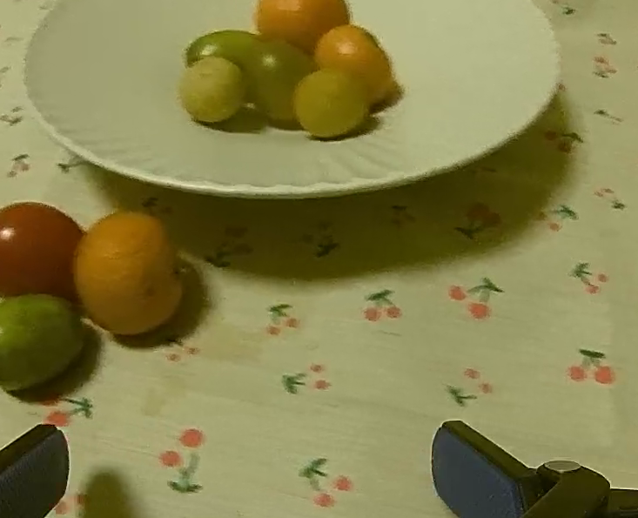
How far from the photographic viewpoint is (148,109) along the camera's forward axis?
0.237 m

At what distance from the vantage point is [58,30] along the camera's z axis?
24.5 centimetres

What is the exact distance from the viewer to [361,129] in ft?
0.787

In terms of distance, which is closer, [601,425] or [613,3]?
[601,425]

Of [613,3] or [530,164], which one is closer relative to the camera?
[530,164]

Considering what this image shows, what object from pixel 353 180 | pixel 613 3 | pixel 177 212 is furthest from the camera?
pixel 613 3

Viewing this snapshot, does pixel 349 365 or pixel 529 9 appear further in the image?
pixel 529 9

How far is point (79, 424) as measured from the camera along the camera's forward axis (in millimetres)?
171

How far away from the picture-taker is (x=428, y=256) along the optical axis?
0.691ft

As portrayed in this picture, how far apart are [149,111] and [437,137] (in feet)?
0.354

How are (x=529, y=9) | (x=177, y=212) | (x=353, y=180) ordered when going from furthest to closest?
1. (x=529, y=9)
2. (x=177, y=212)
3. (x=353, y=180)

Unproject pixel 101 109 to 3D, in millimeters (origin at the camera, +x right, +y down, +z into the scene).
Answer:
(-78, -55, 222)

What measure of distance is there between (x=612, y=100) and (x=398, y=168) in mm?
160

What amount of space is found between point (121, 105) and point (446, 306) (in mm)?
138

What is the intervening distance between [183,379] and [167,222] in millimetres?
64

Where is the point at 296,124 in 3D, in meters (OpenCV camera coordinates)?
(-0.008, -0.052, 0.251)

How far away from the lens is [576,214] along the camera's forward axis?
0.227 metres

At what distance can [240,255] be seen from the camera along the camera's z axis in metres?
0.213

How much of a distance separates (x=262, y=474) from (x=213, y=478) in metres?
0.013

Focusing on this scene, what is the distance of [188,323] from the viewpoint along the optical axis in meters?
0.195

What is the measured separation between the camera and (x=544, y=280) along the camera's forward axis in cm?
20.5

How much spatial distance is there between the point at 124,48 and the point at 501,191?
167 mm

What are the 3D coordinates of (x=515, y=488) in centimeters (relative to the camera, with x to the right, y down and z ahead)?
(3.3, 3.7, 9.9)
